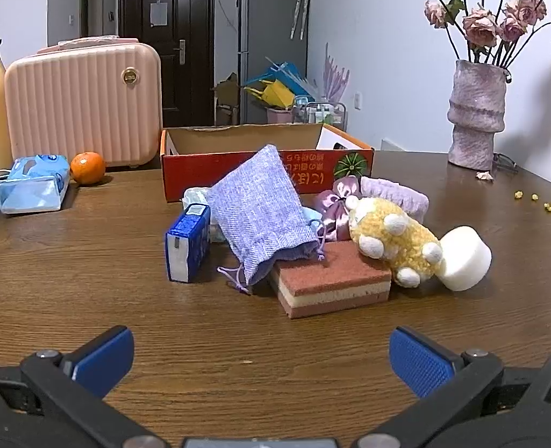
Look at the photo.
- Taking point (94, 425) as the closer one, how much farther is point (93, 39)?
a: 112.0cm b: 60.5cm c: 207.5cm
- b: 60.5cm
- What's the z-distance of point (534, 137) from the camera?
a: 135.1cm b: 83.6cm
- b: 83.6cm
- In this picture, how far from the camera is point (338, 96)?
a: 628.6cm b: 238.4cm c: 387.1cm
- b: 238.4cm
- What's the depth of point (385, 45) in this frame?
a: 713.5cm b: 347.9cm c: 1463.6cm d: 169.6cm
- d: 169.6cm
